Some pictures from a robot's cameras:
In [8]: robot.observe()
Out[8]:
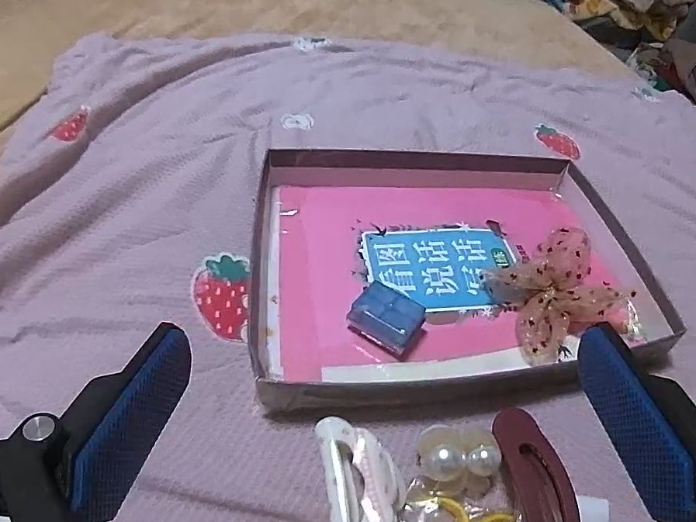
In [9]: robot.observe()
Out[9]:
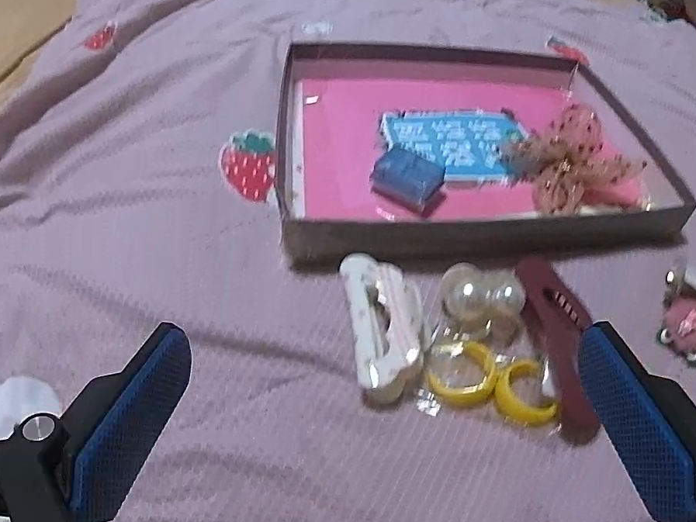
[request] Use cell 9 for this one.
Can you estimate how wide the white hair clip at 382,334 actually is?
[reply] About 35 millimeters
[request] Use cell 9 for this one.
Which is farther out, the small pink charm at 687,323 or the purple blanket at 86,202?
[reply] The purple blanket
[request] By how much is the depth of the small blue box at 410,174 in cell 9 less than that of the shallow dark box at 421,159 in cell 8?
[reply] 125 millimeters
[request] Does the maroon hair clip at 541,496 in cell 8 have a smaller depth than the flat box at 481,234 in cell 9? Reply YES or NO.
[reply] YES
